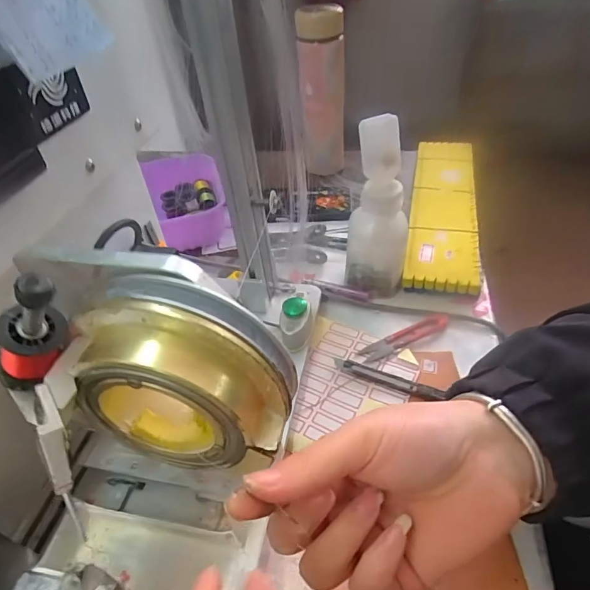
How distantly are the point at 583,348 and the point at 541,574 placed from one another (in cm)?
15.6

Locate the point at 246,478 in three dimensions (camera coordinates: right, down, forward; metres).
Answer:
(-0.020, 0.074, 0.169)

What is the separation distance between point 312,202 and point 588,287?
6.214 feet

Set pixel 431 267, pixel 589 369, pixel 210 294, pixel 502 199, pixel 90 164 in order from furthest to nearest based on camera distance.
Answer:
pixel 502 199
pixel 431 267
pixel 90 164
pixel 589 369
pixel 210 294

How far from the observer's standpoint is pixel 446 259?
0.48 metres

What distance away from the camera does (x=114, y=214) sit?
33.9 cm

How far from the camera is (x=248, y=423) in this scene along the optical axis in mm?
215

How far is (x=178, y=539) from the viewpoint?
277mm

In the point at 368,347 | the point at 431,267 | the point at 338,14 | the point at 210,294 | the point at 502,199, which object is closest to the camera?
the point at 210,294

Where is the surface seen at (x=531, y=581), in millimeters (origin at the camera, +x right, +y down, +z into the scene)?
(152, 184, 267)

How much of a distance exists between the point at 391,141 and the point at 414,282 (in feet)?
0.51

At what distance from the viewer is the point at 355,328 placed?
44.1 cm

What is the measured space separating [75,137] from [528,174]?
1899 millimetres

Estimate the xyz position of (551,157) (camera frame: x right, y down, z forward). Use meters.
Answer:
(1.042, -0.558, 1.717)

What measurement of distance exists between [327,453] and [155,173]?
1.823 feet

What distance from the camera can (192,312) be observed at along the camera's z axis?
182mm

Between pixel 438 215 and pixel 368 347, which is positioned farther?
pixel 438 215

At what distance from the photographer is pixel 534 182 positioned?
1789 mm

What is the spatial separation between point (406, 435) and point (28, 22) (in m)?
0.28

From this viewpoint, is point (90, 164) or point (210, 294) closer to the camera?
point (210, 294)

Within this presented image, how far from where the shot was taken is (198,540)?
27.3 centimetres

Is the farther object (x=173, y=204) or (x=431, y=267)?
(x=173, y=204)

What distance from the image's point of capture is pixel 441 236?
0.51m
